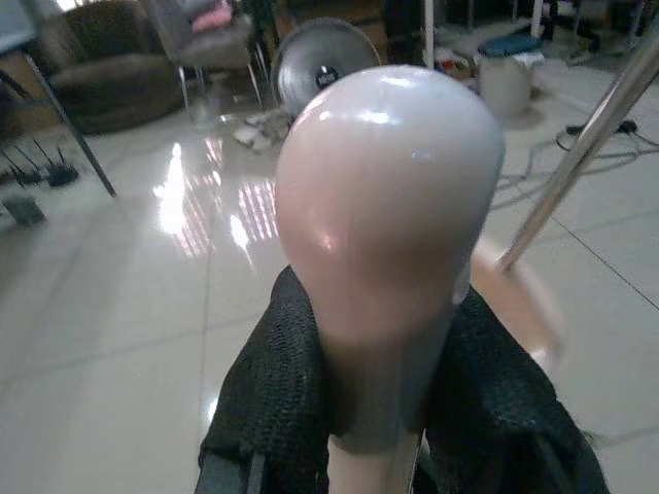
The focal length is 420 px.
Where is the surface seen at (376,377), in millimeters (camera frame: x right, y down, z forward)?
(6, 19, 63)

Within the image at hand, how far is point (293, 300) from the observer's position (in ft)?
0.216

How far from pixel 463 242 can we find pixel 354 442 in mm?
44

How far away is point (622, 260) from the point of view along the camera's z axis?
97.0cm

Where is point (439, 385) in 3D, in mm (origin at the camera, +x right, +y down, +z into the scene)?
(17, 22, 66)

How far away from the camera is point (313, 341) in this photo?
0.062 m

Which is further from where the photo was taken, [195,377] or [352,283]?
[195,377]

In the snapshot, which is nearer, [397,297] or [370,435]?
[397,297]

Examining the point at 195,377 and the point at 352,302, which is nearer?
the point at 352,302

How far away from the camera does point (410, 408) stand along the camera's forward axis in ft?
0.229

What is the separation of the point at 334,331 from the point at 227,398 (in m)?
0.018

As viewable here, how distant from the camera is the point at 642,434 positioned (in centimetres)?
70.2

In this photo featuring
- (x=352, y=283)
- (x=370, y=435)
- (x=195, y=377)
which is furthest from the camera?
(x=195, y=377)

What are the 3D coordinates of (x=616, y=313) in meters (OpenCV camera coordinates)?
(0.593, 0.134, 0.873)

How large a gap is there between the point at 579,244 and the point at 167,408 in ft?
3.374

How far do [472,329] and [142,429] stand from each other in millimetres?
953

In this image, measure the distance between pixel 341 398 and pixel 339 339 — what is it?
15mm

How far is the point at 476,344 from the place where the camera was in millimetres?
62

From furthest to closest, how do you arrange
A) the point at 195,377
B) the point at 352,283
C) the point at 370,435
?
the point at 195,377 → the point at 370,435 → the point at 352,283

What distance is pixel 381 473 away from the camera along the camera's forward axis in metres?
0.085

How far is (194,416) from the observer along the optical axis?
0.853 metres

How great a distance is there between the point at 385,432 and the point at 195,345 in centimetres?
99.8

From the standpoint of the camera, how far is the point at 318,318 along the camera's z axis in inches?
2.43
